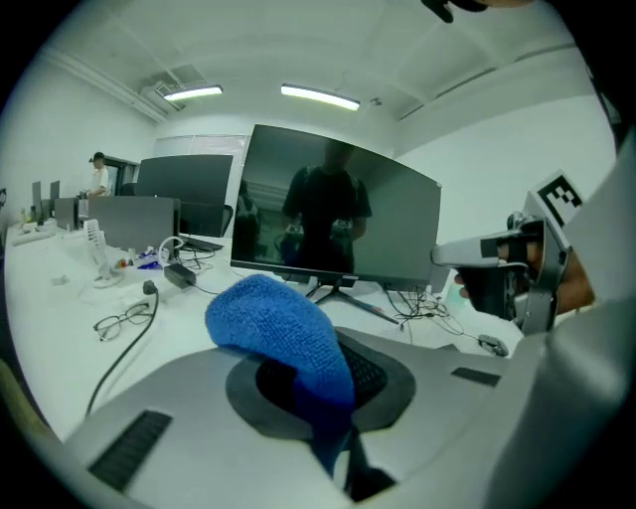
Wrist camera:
Range to the spot at (443,209)? Give it in cm. A rough figure will do. Answer in JSON.
Answer: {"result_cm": 141}
Give me the range from the camera to the spot at (295,119). Give it in cm. A rough figure will do. Answer in JSON.
Answer: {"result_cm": 231}
The spot at (365,206) and the spot at (205,144): how much farther off is the second one? Give it in cm. A rough figure will do. Answer in JSON.
Answer: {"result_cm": 187}
Estimate the distance from the camera to the spot at (394,289). Give it in cm. A rough figure will do. Answer in JSON.
Answer: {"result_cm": 59}
